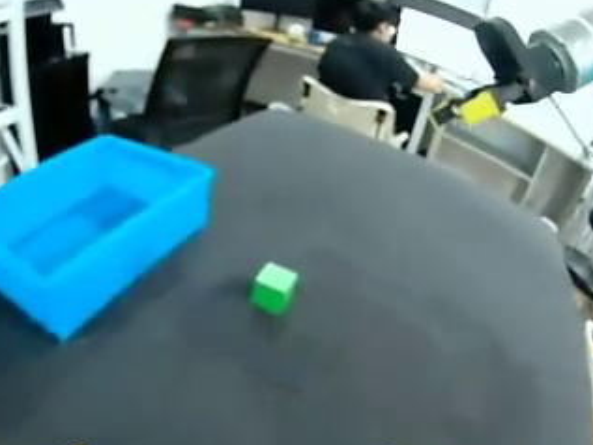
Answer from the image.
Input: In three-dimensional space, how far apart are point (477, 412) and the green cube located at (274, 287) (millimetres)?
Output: The distance is about 223 mm.
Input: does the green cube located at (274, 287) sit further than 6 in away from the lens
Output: Yes
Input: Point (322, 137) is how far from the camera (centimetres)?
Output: About 78.8 cm.
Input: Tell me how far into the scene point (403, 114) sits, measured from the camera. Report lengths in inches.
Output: Around 92.2 in.
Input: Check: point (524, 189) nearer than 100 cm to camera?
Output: No
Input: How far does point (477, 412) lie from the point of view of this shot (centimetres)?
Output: About 30.6 cm from the camera.
